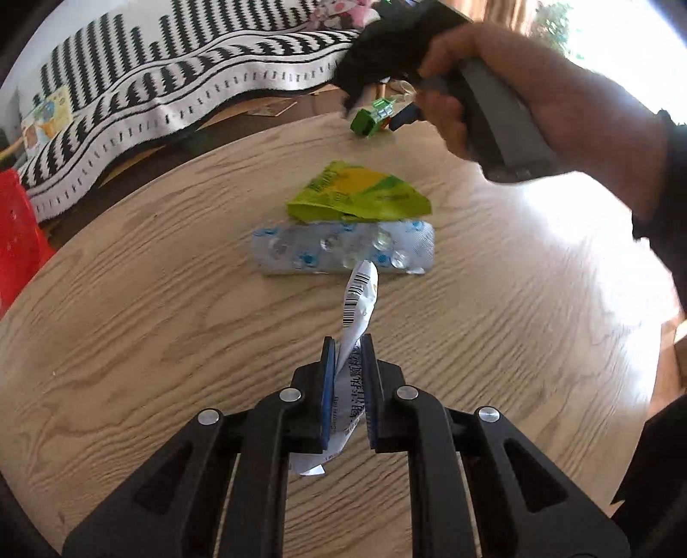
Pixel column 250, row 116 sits 46.6 inches from the camera.
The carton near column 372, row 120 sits 9.8 inches from the camera.
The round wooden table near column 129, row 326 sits 5.5 inches from the camera.
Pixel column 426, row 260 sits 6.5 inches from the camera.
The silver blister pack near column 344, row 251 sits 5.9 inches from the camera.
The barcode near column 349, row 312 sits 4.6 inches from the camera.
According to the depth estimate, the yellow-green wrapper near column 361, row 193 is 5.6 inches from the camera.
